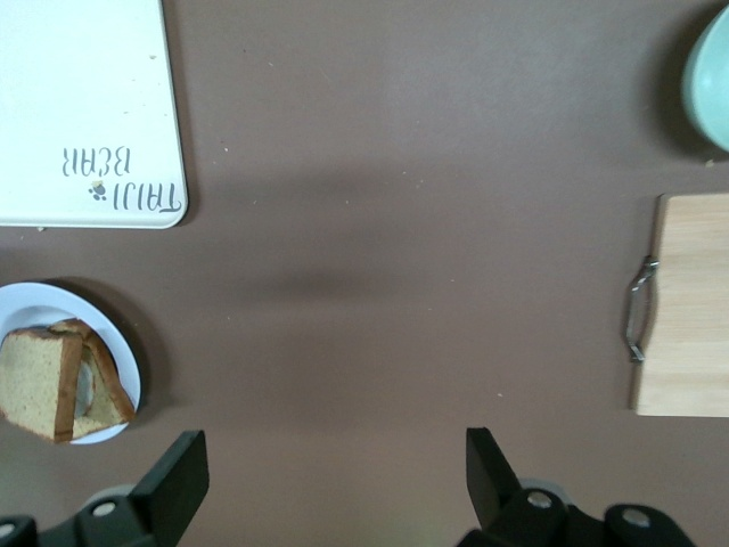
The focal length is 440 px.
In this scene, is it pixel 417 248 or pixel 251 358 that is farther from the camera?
pixel 251 358

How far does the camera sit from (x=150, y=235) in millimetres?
492

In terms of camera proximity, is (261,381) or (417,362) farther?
(261,381)

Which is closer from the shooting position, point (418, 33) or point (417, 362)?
point (418, 33)

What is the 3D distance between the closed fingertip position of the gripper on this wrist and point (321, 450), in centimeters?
42.6

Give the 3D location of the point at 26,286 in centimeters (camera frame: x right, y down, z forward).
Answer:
(-38.6, 1.3, 49.5)

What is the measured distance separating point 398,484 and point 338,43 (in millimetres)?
507

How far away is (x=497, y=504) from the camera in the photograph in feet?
0.371

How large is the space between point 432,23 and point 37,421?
22.96 inches

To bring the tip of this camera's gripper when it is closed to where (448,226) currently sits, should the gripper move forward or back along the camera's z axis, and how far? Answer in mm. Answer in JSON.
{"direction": "forward", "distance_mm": 283}

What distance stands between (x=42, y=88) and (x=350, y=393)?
0.466 m

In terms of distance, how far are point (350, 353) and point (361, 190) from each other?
18.6 centimetres

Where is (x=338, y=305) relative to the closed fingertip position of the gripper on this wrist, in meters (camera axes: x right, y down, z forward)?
(-0.020, -0.026, 0.326)

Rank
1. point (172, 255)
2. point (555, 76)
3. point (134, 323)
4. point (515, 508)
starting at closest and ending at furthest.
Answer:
point (515, 508), point (555, 76), point (172, 255), point (134, 323)

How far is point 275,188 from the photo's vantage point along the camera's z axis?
0.457m

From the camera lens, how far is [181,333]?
528 mm

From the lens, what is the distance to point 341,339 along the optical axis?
1.648ft

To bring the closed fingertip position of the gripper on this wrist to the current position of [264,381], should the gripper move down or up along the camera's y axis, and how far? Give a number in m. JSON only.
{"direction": "down", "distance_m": 0.069}

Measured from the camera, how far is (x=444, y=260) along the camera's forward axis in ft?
1.503

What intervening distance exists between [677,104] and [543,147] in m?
0.116

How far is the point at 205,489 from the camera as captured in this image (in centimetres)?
14.8

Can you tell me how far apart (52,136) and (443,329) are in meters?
0.470

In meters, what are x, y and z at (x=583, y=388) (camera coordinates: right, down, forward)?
(0.239, 0.124, 0.482)

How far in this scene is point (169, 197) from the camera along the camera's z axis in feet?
1.545

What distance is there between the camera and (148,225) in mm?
483

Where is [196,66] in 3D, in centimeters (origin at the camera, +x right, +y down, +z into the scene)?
(-16.7, -20.4, 42.8)

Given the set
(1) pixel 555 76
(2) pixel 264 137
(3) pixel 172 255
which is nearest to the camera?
(1) pixel 555 76
